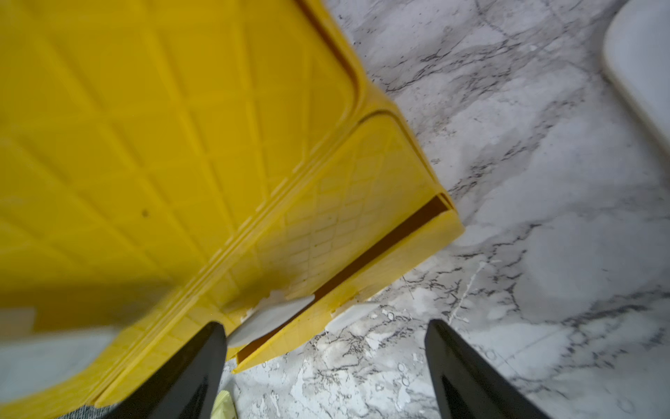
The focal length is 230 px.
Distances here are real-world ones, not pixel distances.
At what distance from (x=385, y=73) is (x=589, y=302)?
0.729 ft

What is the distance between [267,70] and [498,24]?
0.235 m

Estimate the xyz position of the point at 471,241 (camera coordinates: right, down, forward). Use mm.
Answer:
(103, 25, 165)

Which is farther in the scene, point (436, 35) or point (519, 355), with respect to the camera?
point (436, 35)

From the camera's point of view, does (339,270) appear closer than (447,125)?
Yes

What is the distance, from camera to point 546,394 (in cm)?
13.0

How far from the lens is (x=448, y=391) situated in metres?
0.086

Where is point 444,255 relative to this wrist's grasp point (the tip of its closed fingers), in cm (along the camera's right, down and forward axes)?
(8.7, -1.5, 7.8)

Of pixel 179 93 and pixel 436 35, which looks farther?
pixel 436 35

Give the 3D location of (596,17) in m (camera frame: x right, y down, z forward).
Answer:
(0.175, -0.111, 0.151)

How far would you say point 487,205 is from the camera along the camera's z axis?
164mm

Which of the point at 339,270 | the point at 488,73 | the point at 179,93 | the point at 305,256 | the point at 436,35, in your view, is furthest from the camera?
the point at 436,35

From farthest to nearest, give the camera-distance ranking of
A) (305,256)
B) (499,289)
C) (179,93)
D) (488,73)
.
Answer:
(488,73) > (499,289) > (305,256) > (179,93)

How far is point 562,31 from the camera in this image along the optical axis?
160mm

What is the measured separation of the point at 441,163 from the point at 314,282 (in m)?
0.136

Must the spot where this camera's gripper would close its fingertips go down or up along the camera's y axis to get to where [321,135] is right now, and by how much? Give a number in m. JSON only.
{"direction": "up", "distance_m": 0.064}

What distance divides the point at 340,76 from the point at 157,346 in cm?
11.8

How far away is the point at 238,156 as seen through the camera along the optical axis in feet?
0.153

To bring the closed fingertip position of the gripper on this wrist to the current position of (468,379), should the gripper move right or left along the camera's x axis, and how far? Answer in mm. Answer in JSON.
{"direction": "right", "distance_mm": 43}

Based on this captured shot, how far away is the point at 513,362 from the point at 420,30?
0.259 meters

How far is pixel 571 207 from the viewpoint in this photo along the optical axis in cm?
14.0

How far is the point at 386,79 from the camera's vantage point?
0.236m

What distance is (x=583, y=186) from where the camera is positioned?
0.455 ft

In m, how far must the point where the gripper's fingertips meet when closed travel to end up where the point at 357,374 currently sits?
0.128

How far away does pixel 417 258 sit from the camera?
156mm

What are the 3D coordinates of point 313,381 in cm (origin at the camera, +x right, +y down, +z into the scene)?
(-1.1, 15.1, 21.4)

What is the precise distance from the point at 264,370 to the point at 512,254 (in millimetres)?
251
